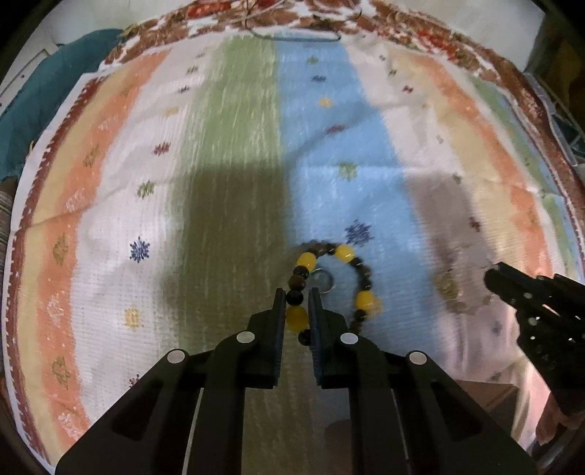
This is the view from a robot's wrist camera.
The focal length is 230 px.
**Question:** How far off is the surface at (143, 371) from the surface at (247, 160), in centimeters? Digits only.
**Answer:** 20

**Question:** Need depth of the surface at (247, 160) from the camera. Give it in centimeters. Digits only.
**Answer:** 19

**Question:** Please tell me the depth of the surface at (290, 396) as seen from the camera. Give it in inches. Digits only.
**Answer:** 5

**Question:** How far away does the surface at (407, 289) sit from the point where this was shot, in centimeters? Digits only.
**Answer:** 16

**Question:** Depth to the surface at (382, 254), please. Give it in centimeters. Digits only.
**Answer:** 17

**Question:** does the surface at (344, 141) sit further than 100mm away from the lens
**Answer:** Yep

